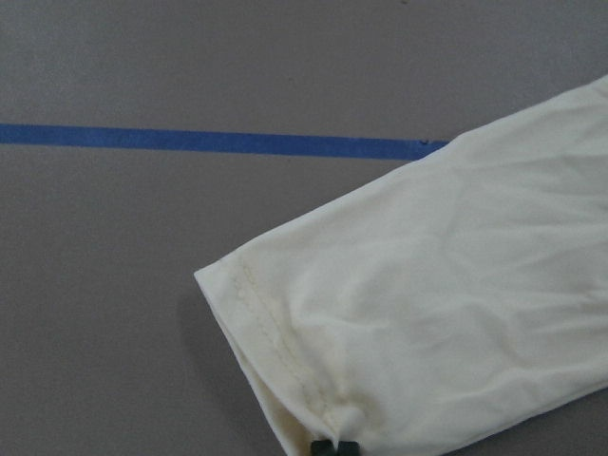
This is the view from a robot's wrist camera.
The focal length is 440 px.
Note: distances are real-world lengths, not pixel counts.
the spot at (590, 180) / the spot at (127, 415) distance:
20.9 centimetres
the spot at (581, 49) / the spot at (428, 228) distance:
12.1 centimetres
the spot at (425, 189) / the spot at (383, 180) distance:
1.8 centimetres
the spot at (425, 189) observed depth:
18.7 centimetres
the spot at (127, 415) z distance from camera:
16.7 centimetres
